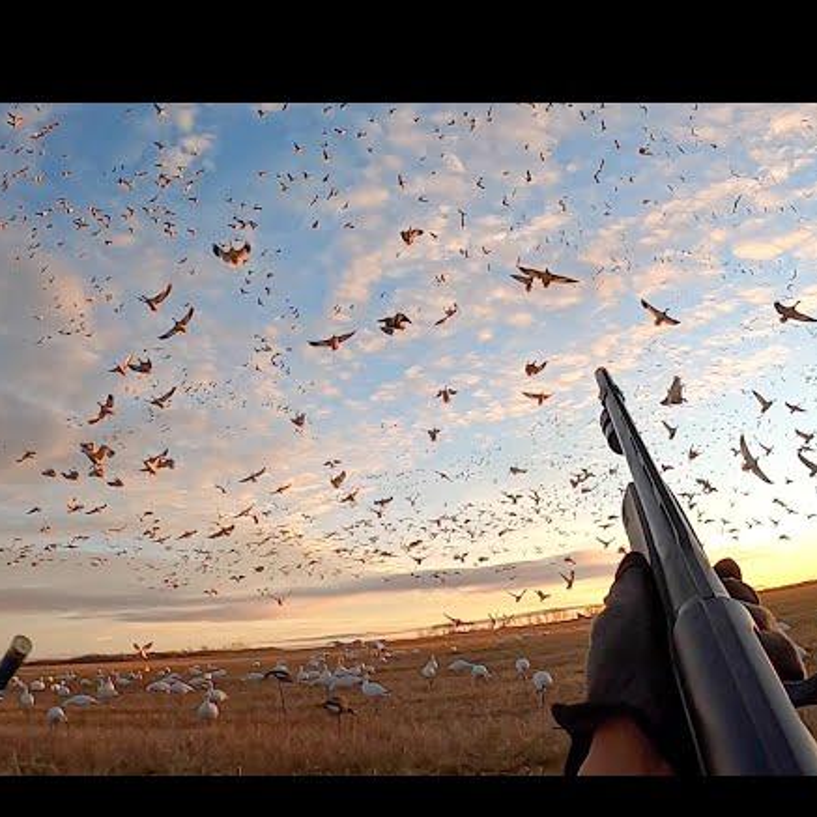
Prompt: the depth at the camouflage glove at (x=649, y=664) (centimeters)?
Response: 60.4 cm

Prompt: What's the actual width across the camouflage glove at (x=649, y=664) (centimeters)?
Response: 11.1 cm

